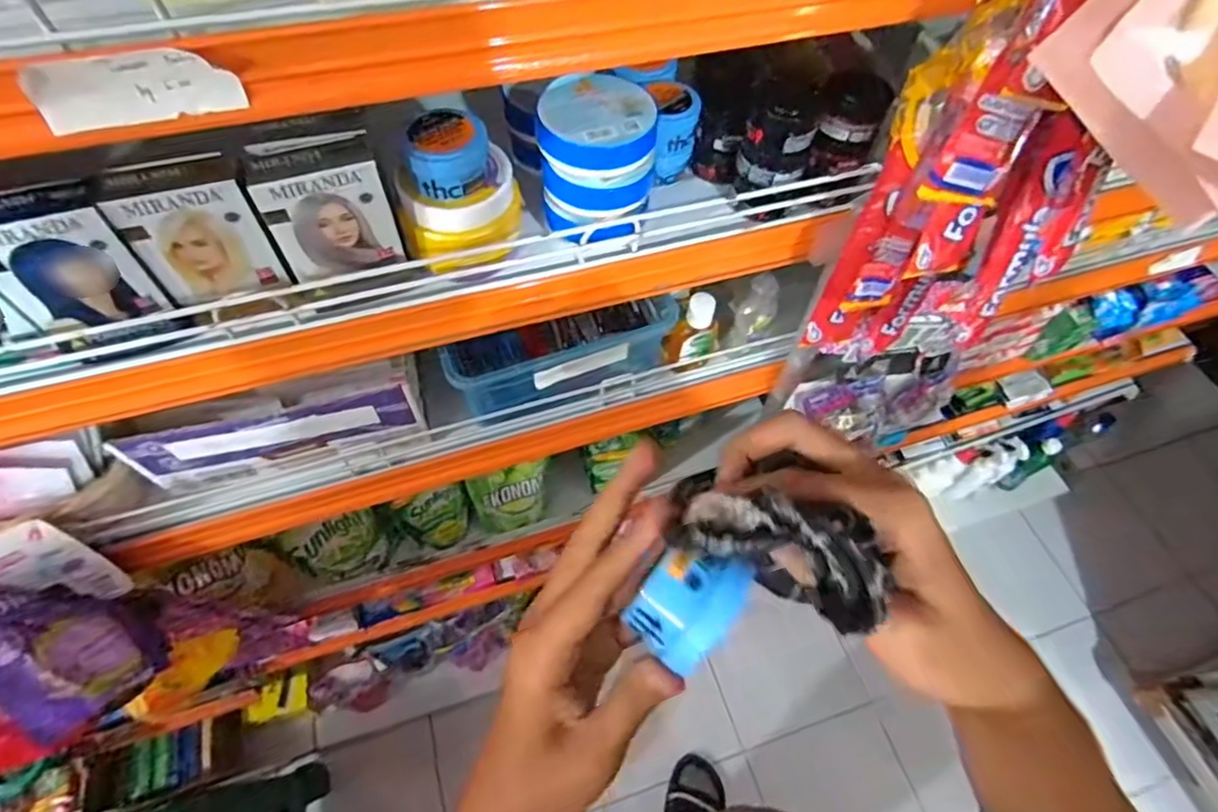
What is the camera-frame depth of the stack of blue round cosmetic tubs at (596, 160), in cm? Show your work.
Edge pixels: (596, 73), (596, 246)
Real size across the view: about 11.7 cm
Size in the image = 246 - 73 = 173 px
Focal length: about 620 px
Depth = focal length * real size / size in the image = 620 * 11.7 / 173 = 41.9 cm
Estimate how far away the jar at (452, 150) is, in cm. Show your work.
Edge pixels: (447, 108), (447, 203)
Real size across the view: about 5.9 cm
Size in the image = 203 - 108 = 95 px
Depth = focal length * real size / size in the image = 620 * 5.9 / 95 = 38.5 cm
